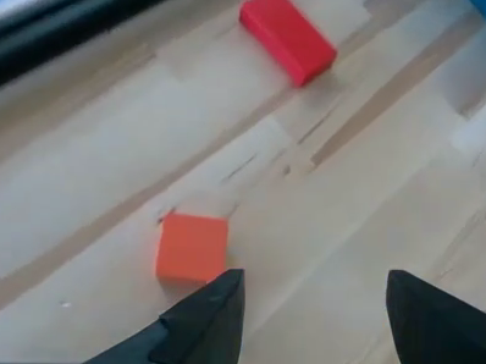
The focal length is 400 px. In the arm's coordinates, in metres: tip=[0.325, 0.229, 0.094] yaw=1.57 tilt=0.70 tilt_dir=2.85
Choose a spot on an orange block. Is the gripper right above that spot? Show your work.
Orange block: at (193, 240)
Going straight down, the gripper lands at: (260, 319)
Error right in the picture ≈ -0.037 m
Error up in the picture ≈ 0.032 m
Picture right, in the arm's axes = (cos(yaw), sin(yaw)) = (cos(1.57), sin(1.57)) = (0.001, 1.000)
Picture up, in the arm's axes = (-sin(yaw), cos(yaw)) = (-1.000, 0.001)
Move = error right × picture right + error up × picture up = -0.037 × (0.001, 1.000) + 0.032 × (-1.000, 0.001) = (-0.032, -0.037) m
Goal = tip + move = (0.325, 0.229) + (-0.032, -0.037) = (0.293, 0.192) m
Length of the move = √((-0.032)² + (-0.037)²) = 0.049 m
Lined up (within 0.02 m)? 0.049 ≥ 0.02, so no
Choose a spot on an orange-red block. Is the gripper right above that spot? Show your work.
Orange-red block: at (293, 42)
Going straight down, the gripper lands at: (260, 319)
Error right in the picture ≈ 0.014 m
Error up in the picture ≈ 0.165 m
Picture right, in the arm's axes = (cos(yaw), sin(yaw)) = (cos(1.57), sin(1.57)) = (0.001, 1.000)
Picture up, in the arm's axes = (-sin(yaw), cos(yaw)) = (-1.000, 0.001)
Move = error right × picture right + error up × picture up = 0.014 × (0.001, 1.000) + 0.165 × (-1.000, 0.001) = (-0.165, 0.014) m
Goal = tip + move = (0.325, 0.229) + (-0.165, 0.014) = (0.160, 0.243) m
Length of the move = √((-0.165)² + 0.014²) = 0.166 m
Lined up (within 0.02 m)? 0.166 ≥ 0.02, so no
